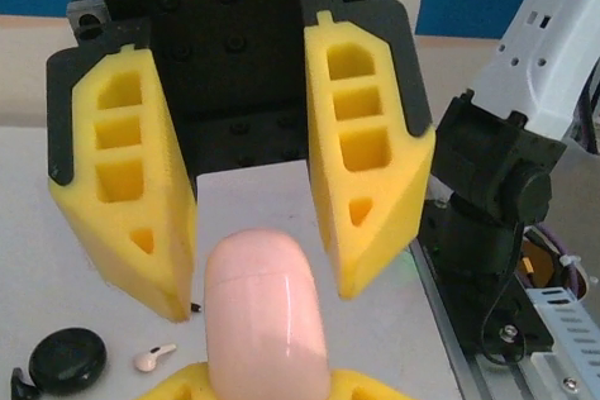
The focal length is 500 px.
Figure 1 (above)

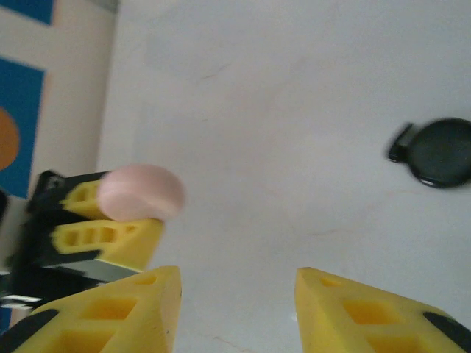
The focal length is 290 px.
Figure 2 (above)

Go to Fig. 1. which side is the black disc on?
left

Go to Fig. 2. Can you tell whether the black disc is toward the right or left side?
right

